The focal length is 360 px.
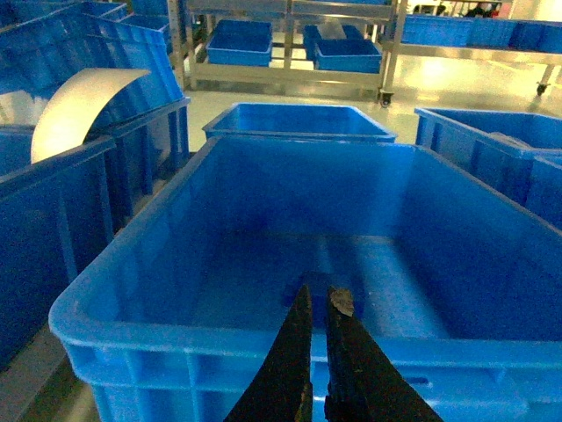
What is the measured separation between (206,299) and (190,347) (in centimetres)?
29.5

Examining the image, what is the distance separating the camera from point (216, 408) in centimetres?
16.5

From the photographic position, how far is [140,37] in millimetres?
706

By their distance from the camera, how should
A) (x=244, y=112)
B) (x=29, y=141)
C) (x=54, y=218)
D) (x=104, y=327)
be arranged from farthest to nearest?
(x=244, y=112) → (x=29, y=141) → (x=54, y=218) → (x=104, y=327)

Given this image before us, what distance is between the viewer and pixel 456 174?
41.6 cm

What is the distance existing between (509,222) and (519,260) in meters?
0.035

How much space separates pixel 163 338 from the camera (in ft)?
0.472

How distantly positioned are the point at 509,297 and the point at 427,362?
22.2 centimetres

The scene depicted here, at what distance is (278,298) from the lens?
43.7 centimetres

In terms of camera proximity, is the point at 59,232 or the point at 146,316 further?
the point at 59,232

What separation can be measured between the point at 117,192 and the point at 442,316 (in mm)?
491

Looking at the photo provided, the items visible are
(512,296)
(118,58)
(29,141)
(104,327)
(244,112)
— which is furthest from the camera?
(244,112)

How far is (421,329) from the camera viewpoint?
399mm

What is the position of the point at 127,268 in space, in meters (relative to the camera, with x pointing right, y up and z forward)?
(-0.095, -0.029, 0.210)

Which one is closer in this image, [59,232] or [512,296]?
[512,296]

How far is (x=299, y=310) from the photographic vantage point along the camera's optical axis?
0.089 metres

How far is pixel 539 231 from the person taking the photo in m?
0.284

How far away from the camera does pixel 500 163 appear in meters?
0.578

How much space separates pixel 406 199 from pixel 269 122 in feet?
1.689

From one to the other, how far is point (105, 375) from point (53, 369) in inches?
7.80

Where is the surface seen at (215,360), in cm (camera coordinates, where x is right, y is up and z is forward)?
(-3.2, -6.1, 15.4)

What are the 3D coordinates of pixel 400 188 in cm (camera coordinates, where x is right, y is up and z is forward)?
(17.4, 4.9, 55.0)

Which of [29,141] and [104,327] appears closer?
[104,327]
